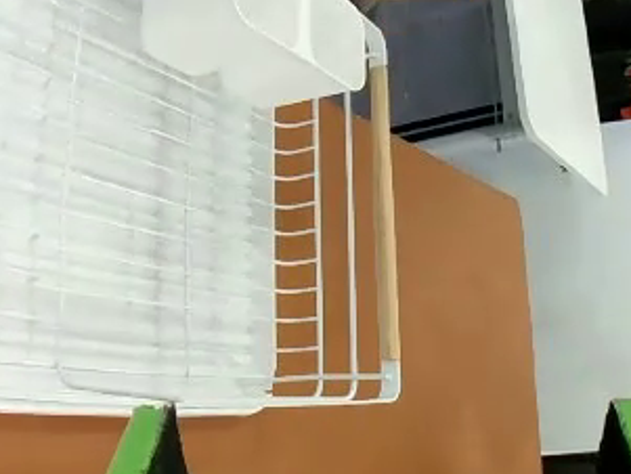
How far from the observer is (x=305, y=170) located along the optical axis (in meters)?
0.740

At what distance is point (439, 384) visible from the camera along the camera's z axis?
0.912m

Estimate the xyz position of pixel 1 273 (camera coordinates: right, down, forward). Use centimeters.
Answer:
(-19.6, 2.4, 44.7)

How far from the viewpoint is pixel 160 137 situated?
1.909ft

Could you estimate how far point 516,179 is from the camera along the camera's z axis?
2052mm

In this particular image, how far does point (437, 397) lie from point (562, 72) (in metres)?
0.963

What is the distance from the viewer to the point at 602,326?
6.138 ft

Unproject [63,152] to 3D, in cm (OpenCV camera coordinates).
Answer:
(-17.3, -5.7, 50.1)

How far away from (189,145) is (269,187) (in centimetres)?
10.2

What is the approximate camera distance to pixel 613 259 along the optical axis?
187.9 centimetres

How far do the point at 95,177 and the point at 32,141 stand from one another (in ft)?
0.185

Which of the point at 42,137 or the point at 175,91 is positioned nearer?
the point at 42,137

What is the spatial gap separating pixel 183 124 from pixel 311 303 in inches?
8.49

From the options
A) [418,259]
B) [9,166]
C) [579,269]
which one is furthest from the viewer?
[579,269]

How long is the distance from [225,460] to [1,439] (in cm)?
20.7

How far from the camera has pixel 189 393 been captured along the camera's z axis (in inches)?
22.31

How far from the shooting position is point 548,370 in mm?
1926

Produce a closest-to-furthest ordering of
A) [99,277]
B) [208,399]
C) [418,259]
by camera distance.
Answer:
[99,277]
[208,399]
[418,259]

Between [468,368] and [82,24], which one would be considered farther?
[468,368]

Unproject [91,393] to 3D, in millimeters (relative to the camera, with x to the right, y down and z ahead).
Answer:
(-152, 105, 493)

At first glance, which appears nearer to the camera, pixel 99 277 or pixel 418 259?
pixel 99 277

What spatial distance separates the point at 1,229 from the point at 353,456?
425 millimetres

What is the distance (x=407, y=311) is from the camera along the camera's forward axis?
0.873 meters
